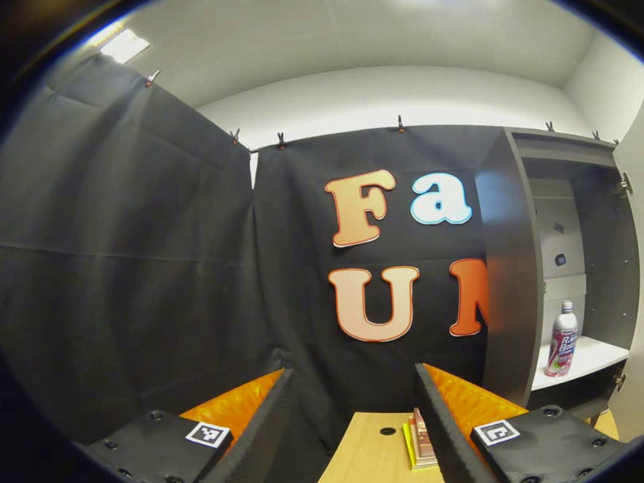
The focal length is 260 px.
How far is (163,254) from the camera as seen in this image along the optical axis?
59.6cm

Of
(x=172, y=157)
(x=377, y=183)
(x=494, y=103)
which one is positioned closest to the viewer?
(x=172, y=157)

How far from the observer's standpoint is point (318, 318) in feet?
3.17

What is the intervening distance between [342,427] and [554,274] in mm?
1153

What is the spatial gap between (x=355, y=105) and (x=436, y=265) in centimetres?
121.5

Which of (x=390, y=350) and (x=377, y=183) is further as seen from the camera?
(x=377, y=183)

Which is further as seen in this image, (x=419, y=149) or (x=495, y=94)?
(x=495, y=94)

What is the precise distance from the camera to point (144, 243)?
53.9 cm

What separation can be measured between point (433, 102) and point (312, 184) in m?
1.00

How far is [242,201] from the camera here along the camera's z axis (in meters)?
1.01

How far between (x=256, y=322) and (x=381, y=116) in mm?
1164

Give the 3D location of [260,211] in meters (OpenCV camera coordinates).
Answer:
(-0.268, -0.148, 1.065)

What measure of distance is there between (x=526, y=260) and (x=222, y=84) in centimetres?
256.9

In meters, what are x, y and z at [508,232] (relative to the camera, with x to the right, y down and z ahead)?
(0.419, -0.030, 0.456)

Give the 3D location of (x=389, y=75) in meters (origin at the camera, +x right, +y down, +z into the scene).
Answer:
(0.417, -1.351, 1.371)

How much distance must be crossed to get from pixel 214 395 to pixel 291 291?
554 mm

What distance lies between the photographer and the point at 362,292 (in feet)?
2.93

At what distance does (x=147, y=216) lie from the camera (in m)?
0.56

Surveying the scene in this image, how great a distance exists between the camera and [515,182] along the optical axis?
1.253 ft

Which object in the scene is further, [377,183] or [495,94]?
[495,94]

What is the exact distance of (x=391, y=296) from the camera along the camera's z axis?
850 millimetres

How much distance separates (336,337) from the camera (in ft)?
3.03

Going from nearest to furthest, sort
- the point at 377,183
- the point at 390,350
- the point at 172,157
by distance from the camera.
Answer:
1. the point at 172,157
2. the point at 390,350
3. the point at 377,183
